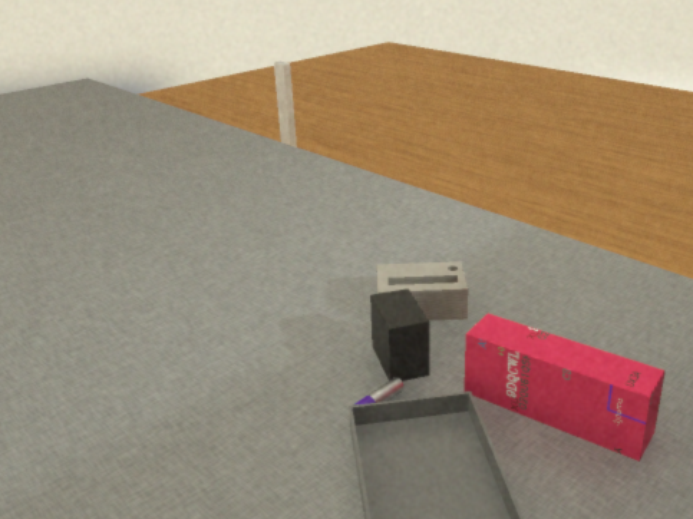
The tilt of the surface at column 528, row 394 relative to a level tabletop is 90°.
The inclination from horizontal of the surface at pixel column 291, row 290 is 0°.
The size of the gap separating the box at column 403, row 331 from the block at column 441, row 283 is 3.5cm.
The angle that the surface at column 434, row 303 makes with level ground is 90°.
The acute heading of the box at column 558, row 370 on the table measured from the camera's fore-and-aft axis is 50°.
